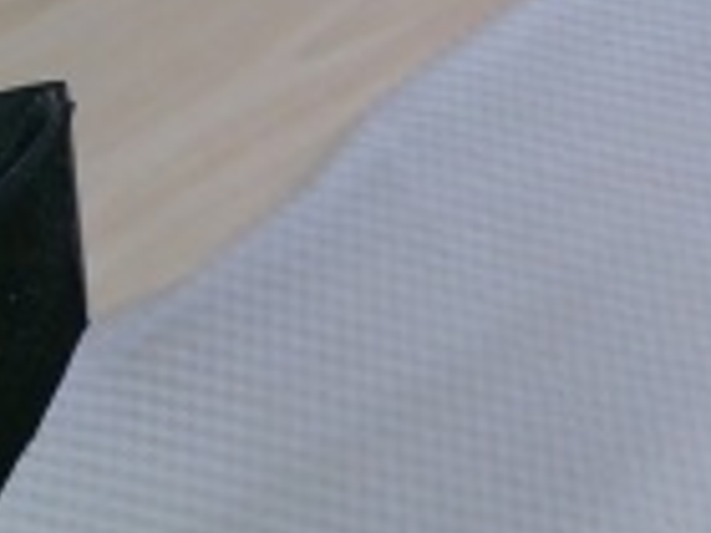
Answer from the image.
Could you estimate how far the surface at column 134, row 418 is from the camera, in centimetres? 24.7 cm
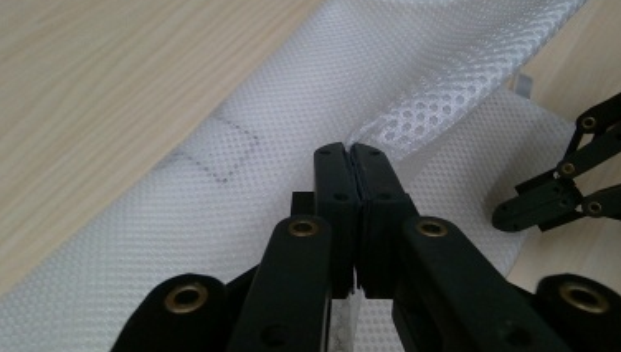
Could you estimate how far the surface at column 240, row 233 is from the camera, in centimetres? 20.1 cm
